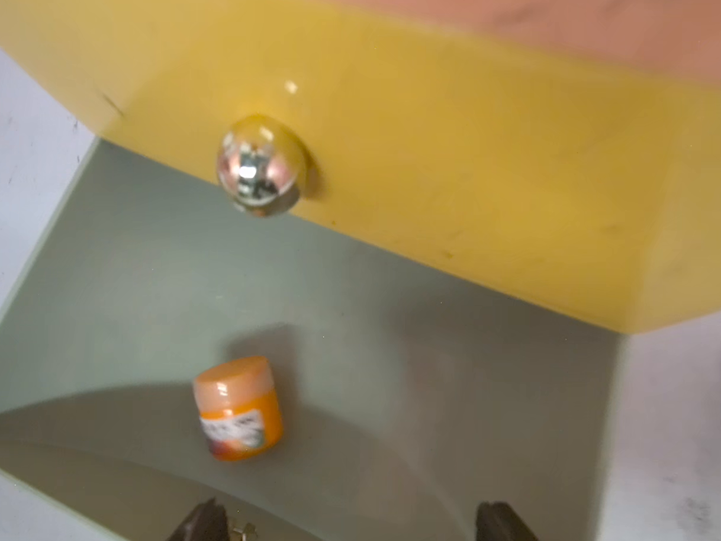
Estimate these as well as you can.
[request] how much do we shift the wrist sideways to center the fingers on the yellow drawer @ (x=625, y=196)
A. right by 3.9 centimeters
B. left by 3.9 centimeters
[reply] A. right by 3.9 centimeters
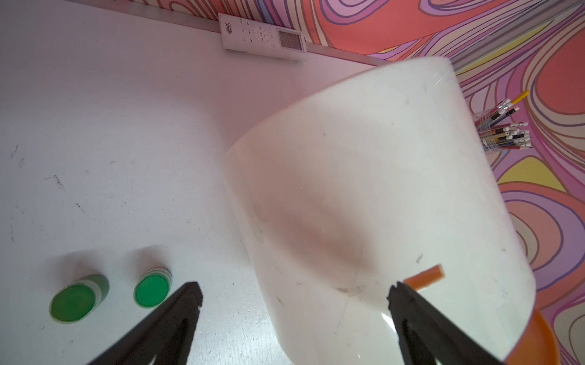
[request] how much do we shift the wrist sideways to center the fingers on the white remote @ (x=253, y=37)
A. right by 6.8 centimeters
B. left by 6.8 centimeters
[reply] B. left by 6.8 centimeters
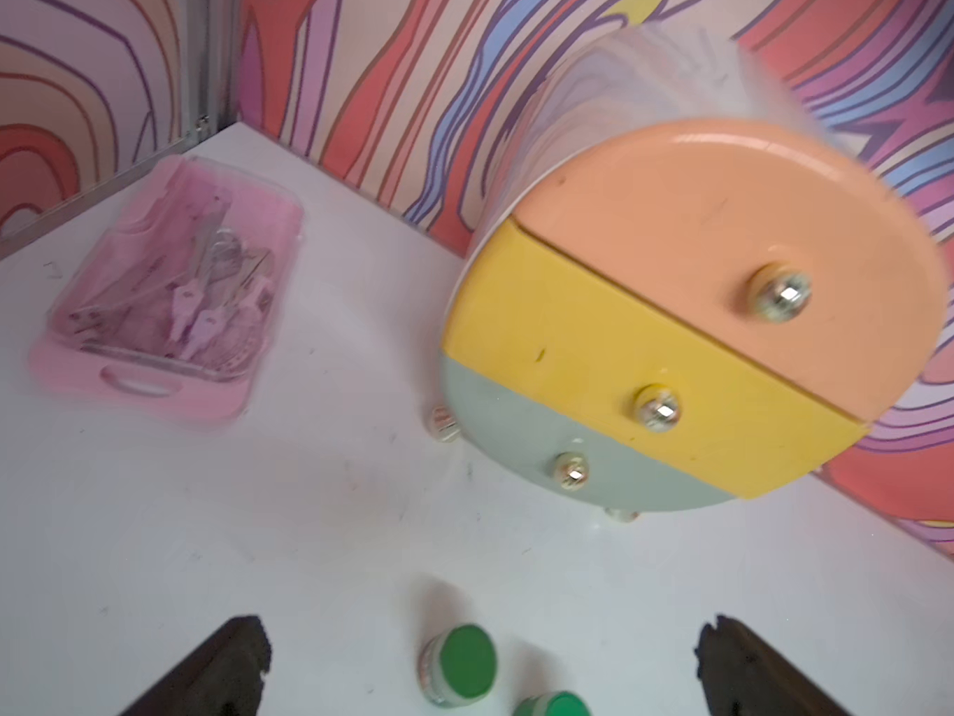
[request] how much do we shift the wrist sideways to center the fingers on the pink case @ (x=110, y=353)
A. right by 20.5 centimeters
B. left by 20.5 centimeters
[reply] B. left by 20.5 centimeters
